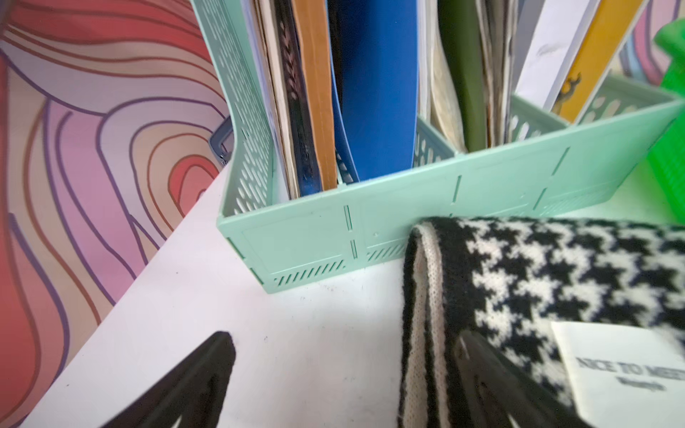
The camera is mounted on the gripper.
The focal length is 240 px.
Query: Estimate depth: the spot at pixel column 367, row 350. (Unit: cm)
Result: About 17.2cm
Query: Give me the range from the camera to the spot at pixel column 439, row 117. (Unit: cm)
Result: About 20.2cm
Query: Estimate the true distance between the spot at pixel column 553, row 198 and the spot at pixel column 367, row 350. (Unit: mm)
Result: About 194mm
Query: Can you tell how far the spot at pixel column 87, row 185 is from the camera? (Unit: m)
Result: About 0.239m
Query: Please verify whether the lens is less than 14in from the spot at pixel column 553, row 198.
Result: Yes
